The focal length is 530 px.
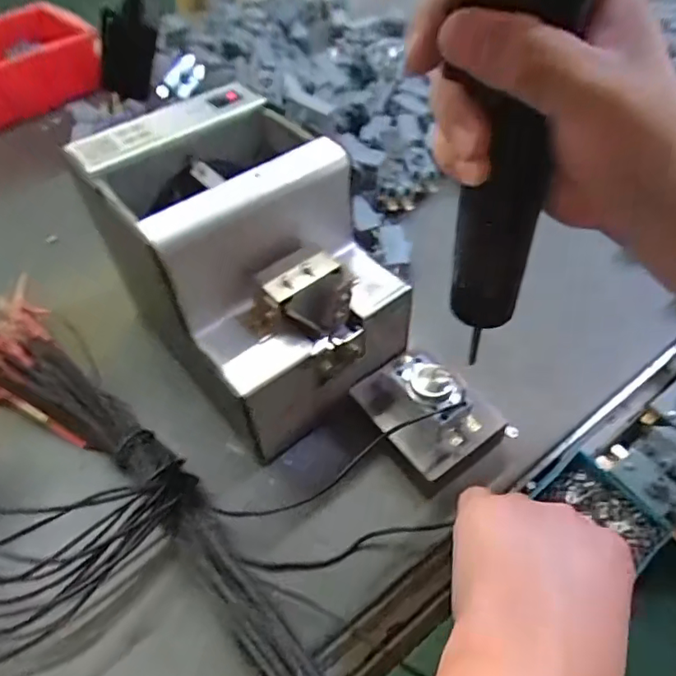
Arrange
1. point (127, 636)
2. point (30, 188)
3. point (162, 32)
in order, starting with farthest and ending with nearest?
point (162, 32) > point (30, 188) > point (127, 636)

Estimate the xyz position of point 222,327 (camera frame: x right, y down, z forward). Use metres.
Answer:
(-0.066, -0.006, 0.306)

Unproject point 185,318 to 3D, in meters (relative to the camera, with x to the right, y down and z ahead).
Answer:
(-0.086, -0.011, 0.300)

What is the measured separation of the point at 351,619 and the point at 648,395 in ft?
0.905

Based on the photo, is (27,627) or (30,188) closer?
(27,627)

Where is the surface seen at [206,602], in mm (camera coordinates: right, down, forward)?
(-70, 141, 285)

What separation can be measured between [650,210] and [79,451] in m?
0.348

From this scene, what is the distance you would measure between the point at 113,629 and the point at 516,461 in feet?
0.824

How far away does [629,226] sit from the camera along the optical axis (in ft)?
0.688

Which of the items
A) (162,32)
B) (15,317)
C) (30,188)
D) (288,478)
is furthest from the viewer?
(162,32)

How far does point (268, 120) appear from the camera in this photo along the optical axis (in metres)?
0.342

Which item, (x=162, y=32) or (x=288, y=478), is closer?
(x=288, y=478)

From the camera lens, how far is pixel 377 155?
1.504 ft

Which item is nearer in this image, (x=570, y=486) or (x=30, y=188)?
(x=570, y=486)

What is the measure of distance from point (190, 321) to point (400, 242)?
0.203 meters

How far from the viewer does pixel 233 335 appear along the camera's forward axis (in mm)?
307

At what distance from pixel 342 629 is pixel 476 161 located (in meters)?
0.248

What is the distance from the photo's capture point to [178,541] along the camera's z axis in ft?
0.970

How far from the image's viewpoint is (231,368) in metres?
0.289

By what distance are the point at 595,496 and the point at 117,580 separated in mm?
289

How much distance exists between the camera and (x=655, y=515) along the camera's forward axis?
0.324 m

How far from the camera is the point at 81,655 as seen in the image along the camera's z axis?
277mm

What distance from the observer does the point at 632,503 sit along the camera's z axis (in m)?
0.330
